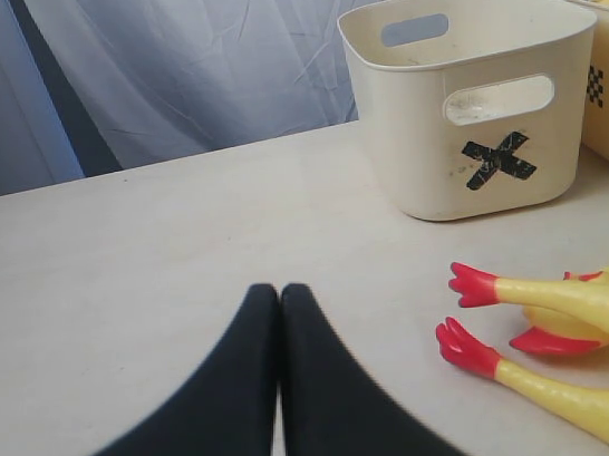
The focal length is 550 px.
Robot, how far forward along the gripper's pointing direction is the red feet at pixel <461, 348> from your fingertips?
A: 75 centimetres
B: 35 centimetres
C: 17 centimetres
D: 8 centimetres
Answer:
C
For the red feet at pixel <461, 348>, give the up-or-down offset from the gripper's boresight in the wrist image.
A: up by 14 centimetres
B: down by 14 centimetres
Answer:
B
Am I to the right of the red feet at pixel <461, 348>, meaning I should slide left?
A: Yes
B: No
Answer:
B
